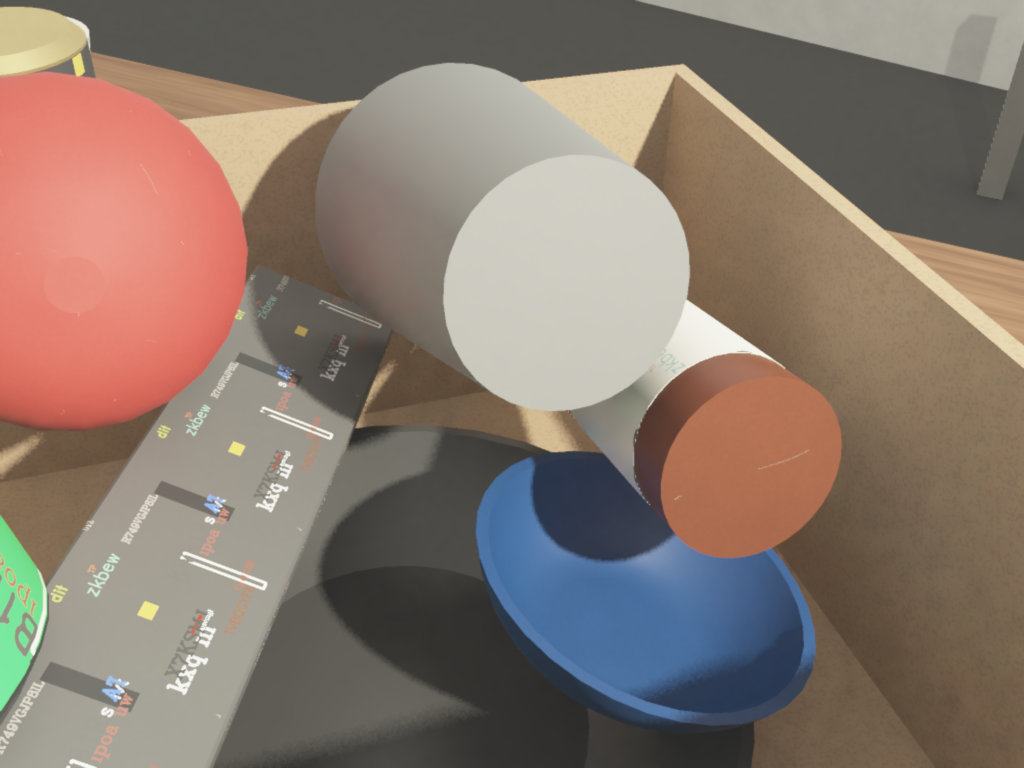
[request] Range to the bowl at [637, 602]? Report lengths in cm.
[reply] 28cm.
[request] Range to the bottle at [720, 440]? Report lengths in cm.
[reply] 24cm.
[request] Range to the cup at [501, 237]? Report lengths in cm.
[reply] 22cm.
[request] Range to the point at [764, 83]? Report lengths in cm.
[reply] 314cm.
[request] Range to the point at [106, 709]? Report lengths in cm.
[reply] 20cm.
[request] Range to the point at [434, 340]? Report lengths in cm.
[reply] 23cm.
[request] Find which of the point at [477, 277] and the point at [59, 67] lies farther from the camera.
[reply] The point at [59, 67].
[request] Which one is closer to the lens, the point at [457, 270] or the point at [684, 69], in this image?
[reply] The point at [457, 270].
